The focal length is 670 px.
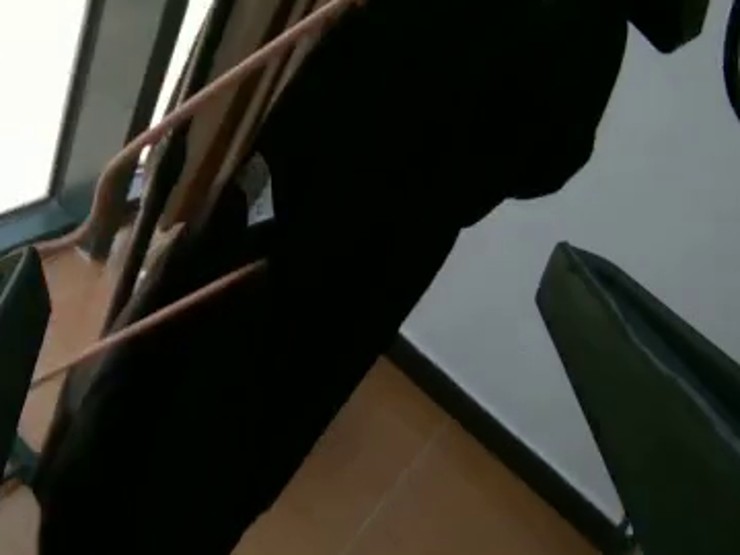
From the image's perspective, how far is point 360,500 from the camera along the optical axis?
4.874 ft

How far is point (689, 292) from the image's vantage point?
135.9cm

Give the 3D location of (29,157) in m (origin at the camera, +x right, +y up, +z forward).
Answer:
(-0.778, 0.279, 1.432)

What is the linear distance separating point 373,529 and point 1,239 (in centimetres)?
105.1

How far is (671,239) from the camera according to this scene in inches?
52.86

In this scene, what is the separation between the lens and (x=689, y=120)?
126.5 centimetres

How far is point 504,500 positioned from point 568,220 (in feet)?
2.40

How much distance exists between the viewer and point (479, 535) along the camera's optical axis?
1.60m

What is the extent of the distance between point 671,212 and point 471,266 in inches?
15.71

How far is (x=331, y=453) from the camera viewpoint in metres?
1.53

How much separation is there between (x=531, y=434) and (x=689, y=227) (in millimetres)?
587

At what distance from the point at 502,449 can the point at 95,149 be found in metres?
1.18

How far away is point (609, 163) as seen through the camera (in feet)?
4.41

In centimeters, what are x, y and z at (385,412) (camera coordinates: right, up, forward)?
(3.2, -34.1, 171.9)

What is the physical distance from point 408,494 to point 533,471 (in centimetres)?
31.1

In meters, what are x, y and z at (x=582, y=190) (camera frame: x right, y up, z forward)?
(0.399, 0.167, 1.385)

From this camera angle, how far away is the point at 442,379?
169.0 centimetres

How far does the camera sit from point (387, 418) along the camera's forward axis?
1.71 metres
